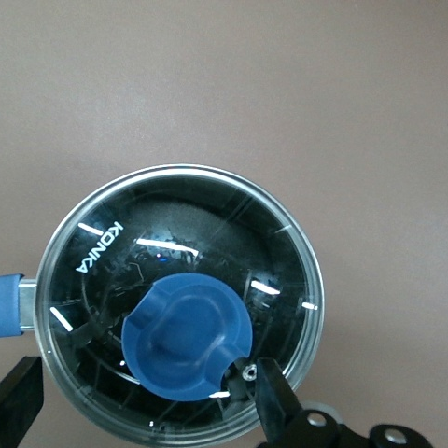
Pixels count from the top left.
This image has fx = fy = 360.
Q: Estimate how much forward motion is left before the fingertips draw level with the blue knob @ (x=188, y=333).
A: 1.0 cm
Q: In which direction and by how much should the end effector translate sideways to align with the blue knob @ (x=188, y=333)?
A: right 1.7 cm
